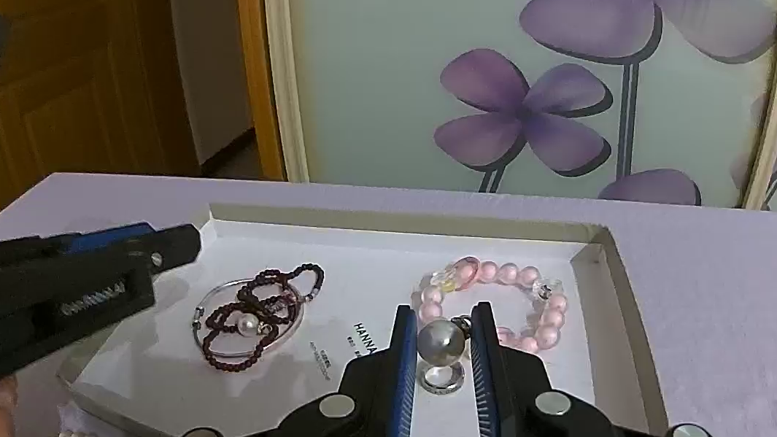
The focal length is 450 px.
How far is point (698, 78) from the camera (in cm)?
60.3
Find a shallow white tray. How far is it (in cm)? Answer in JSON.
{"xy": [143, 375], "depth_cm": 19.9}
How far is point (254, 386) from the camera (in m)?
0.203
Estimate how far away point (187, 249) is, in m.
0.181
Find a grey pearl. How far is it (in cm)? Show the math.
Pixel: (438, 342)
Opposite edges: (441, 319), (441, 365)
Apparent size = 365 - 319 = 46 px
Physical size ≈ 1.3 cm
Depth = focal length × physical size / apparent size = 450 × 1.3 / 46 = 12.7 cm
